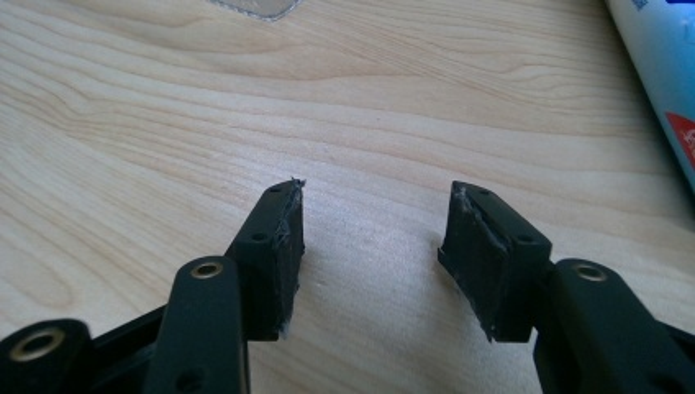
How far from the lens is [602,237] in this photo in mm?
111

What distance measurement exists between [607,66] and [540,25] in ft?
0.118

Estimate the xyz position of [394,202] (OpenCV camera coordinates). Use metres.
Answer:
(0.016, 0.002, 0.120)

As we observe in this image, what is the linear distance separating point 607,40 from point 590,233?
104mm

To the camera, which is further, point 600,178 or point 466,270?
point 600,178

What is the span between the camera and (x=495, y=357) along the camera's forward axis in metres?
0.095

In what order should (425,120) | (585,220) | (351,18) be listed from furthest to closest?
(351,18) > (425,120) > (585,220)

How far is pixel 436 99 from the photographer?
0.144 metres

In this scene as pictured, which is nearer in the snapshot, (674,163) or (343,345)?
(343,345)

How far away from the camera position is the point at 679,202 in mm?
117

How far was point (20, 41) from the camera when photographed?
0.558 feet

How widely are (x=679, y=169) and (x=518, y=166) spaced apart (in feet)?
0.181

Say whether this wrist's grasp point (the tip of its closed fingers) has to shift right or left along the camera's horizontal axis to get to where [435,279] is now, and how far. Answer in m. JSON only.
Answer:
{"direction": "right", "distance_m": 0.018}

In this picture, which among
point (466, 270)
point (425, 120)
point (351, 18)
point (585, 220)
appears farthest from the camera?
point (351, 18)

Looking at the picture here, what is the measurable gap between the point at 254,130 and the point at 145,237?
2.13 inches

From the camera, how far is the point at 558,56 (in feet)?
0.508

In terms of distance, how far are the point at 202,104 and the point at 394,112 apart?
78 millimetres

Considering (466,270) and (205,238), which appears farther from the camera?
(205,238)

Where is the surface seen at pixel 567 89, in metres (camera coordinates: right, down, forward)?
(0.091, -0.044, 0.145)

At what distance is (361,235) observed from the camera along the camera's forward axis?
0.114m

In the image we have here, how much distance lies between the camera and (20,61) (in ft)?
0.533

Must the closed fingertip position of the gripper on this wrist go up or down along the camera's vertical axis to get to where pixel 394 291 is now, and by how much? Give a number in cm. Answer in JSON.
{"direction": "down", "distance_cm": 1.9}

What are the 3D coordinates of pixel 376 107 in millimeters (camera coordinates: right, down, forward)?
(12, -36, 142)

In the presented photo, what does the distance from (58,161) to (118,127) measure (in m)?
0.024

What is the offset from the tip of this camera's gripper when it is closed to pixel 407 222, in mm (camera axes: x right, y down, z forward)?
(11, 0, 3)

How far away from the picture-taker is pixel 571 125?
0.442 feet

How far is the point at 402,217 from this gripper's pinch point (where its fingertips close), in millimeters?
11
